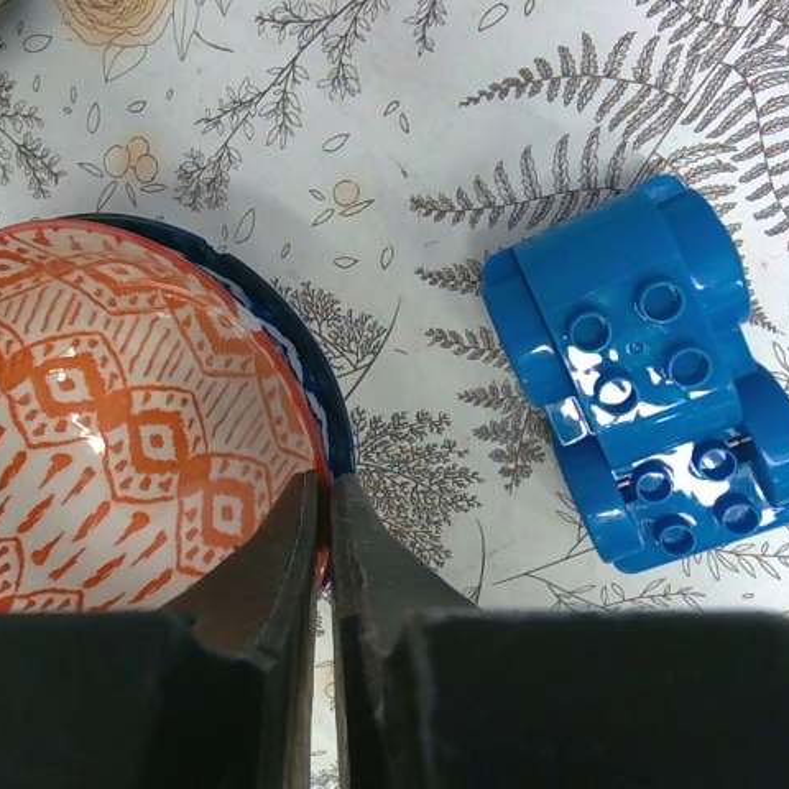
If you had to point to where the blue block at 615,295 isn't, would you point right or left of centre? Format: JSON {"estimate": "left"}
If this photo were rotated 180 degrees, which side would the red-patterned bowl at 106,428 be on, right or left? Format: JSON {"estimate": "right"}
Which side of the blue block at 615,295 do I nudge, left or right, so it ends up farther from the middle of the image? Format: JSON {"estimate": "left"}
